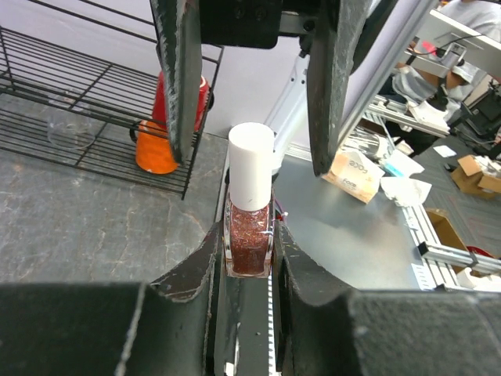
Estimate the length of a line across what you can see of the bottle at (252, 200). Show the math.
Real size ≈ 1.9 cm
Edge pixels: (226, 200), (273, 200)
Apparent size = 273 − 226 = 47 px
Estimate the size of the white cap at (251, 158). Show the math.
Real size ≈ 3.4 cm
Edge pixels: (251, 123), (251, 211)
Apparent size = 211 − 123 = 88 px
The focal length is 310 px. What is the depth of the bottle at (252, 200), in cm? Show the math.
Distance = focal length × real size / apparent size = 310 × 1.9 / 47 = 12.5 cm
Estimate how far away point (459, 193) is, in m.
2.814
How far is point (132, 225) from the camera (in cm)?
54.5
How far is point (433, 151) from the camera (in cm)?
327.4
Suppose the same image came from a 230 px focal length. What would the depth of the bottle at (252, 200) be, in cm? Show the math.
Distance = focal length × real size / apparent size = 230 × 1.9 / 47 = 9.3 cm
